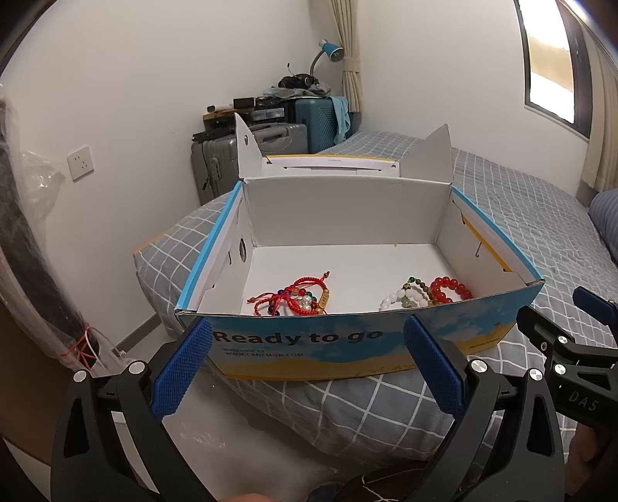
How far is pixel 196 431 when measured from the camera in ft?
1.860

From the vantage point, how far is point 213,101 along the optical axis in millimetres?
771

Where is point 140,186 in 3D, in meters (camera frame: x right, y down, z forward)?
(-0.593, -0.241, 0.671)

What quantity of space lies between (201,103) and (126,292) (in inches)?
31.65

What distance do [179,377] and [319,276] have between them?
27.3cm

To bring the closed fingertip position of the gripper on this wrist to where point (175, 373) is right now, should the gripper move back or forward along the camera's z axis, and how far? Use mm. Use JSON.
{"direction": "back", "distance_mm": 61}

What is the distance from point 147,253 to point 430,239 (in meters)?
0.561

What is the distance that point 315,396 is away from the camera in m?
0.223

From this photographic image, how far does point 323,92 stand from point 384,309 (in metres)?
1.130

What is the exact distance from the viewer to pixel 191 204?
88.7cm

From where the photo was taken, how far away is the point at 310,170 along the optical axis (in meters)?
0.545

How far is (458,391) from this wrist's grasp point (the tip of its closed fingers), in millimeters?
90

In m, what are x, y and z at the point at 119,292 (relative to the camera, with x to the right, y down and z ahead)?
(-0.726, 0.152, 0.701)

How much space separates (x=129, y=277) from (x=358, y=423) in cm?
91.7

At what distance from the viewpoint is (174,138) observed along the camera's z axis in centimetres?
71.1

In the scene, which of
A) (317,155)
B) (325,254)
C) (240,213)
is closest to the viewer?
(240,213)

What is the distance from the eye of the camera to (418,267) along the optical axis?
34.6 centimetres

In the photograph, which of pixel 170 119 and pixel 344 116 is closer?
pixel 170 119

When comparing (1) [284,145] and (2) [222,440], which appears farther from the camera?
(1) [284,145]

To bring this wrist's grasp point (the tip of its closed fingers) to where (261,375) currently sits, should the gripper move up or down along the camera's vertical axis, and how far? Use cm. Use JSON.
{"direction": "down", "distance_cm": 8.6}

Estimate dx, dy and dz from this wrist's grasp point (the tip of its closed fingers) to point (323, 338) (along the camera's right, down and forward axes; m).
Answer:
(0.012, 0.026, 0.031)

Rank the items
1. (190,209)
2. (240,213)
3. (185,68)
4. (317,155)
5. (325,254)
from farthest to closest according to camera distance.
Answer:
1. (190,209)
2. (185,68)
3. (317,155)
4. (325,254)
5. (240,213)

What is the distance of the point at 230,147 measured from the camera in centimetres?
66.8

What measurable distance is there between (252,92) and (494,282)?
1144 mm

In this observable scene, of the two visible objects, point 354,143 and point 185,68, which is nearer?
point 185,68

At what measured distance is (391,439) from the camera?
0.180 meters

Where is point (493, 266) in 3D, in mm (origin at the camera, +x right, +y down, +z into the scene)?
(240, 17, 236)
